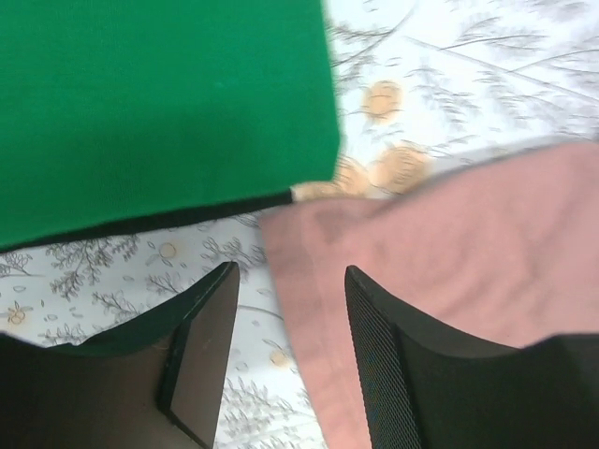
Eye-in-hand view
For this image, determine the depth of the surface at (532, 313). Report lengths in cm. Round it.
Depth: 22 centimeters.
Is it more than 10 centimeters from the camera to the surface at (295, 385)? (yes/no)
Yes.
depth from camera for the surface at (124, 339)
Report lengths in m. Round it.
The depth is 0.07 meters.
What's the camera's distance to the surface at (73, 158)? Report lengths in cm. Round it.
Its depth is about 12 centimeters.
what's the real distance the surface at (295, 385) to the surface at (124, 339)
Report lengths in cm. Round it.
Estimated: 17 centimeters.
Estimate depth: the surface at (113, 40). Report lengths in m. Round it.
About 0.11 meters from the camera.
